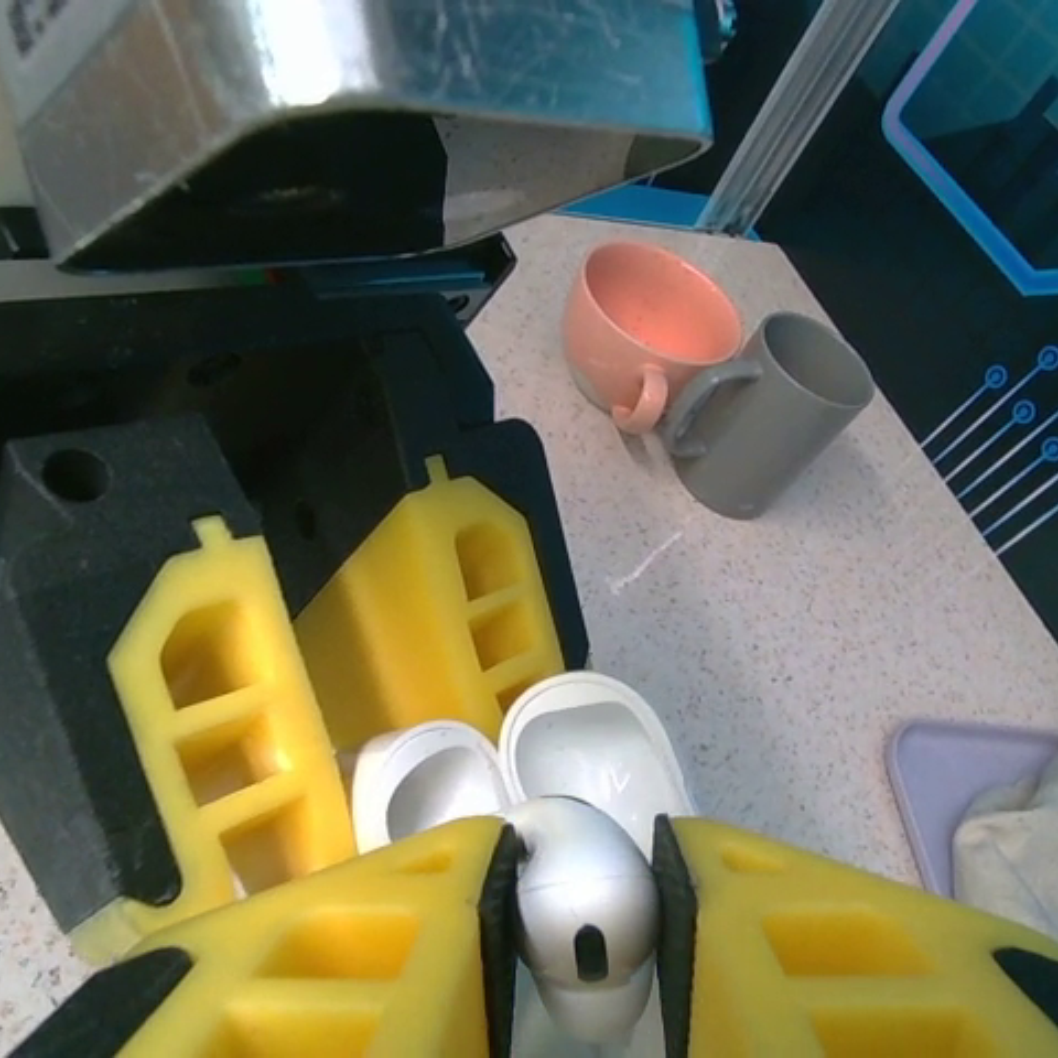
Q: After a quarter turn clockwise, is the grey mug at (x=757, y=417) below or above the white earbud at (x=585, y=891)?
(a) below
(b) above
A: (a)
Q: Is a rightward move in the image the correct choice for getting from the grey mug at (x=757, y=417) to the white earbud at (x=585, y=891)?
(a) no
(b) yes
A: (a)
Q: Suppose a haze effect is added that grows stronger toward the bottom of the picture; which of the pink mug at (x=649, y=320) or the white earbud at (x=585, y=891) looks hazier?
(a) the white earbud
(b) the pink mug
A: (a)
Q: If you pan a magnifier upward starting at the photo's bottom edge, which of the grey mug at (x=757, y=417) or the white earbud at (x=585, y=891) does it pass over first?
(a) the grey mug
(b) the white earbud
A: (b)
